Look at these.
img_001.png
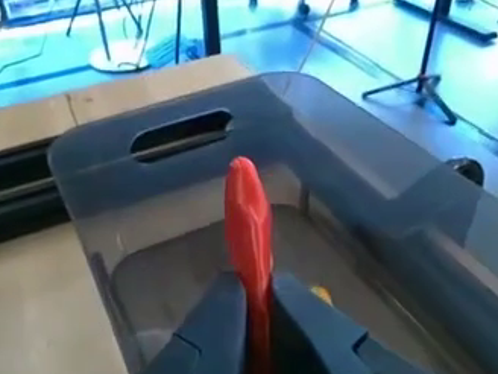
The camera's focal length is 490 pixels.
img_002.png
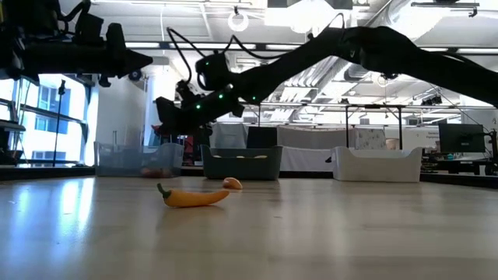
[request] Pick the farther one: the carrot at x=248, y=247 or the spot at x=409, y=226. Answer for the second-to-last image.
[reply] The spot at x=409, y=226.
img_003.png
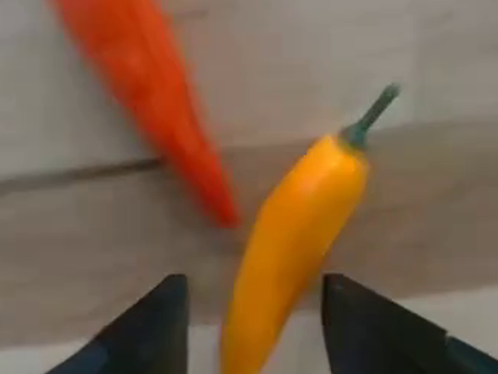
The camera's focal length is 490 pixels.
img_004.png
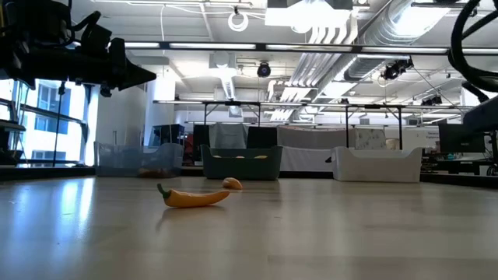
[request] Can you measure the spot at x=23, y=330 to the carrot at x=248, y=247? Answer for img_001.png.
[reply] 17.9 cm.
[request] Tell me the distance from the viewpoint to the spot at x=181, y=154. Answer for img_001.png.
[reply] 26.4 cm.
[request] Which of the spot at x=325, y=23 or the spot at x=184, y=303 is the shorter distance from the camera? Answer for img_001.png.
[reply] The spot at x=184, y=303.
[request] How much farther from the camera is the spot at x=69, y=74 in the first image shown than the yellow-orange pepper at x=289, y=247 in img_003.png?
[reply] 225.2 cm.
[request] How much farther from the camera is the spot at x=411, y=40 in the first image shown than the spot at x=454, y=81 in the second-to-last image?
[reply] 257.0 cm.
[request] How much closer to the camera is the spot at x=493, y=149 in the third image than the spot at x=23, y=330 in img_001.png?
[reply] 13.0 cm.
